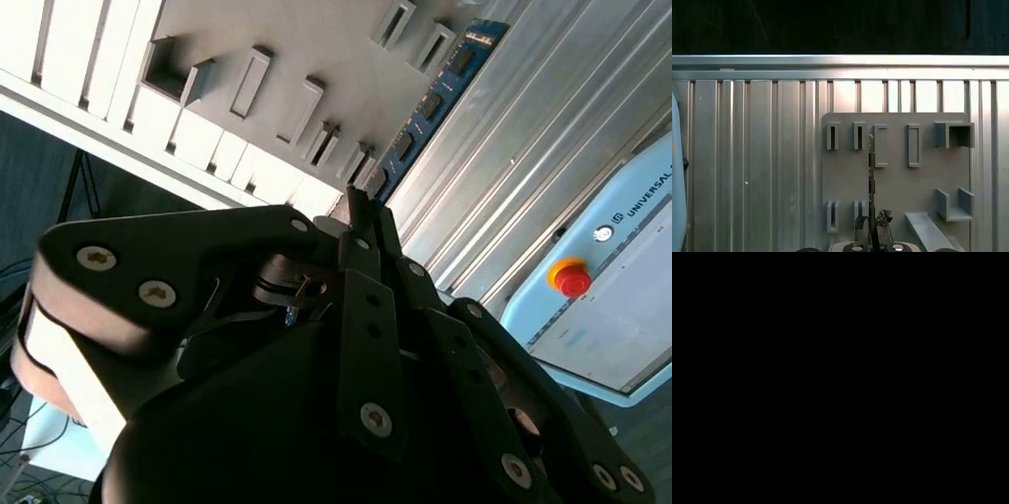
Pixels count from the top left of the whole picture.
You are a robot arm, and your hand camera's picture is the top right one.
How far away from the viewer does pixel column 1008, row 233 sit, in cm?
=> 38.2 centimetres.
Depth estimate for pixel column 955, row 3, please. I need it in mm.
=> 1157 millimetres.
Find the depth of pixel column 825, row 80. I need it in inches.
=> 15.3 inches.
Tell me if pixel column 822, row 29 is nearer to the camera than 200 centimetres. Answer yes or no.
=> Yes.
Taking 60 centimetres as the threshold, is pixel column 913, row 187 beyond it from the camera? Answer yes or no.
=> No.
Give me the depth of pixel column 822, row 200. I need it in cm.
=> 38.3 centimetres.
